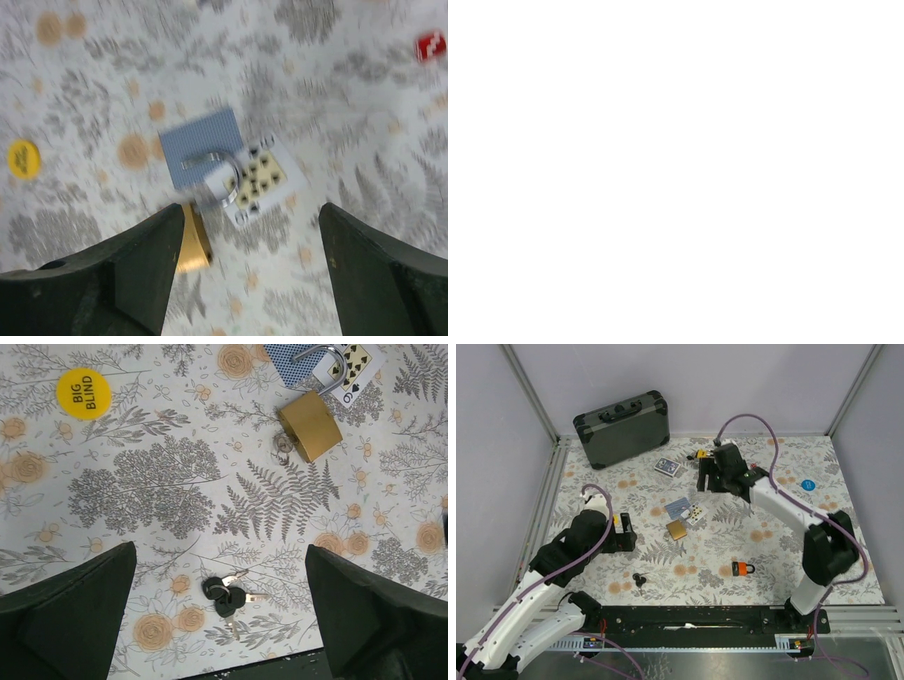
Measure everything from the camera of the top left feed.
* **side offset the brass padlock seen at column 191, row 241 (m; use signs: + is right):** -0.061
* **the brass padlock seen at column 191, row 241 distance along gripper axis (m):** 0.058
